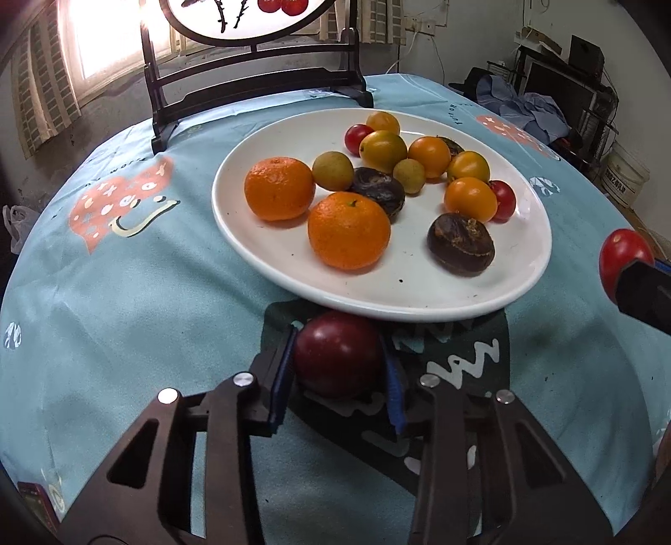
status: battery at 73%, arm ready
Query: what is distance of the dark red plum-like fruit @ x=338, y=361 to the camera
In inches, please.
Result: 3.6in
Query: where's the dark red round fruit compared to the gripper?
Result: it's held between the two jaws of the gripper.
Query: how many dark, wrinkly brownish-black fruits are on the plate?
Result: two of them
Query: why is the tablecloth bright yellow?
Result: it isn't, it's light blue
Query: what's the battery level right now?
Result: the battery is at 73%.
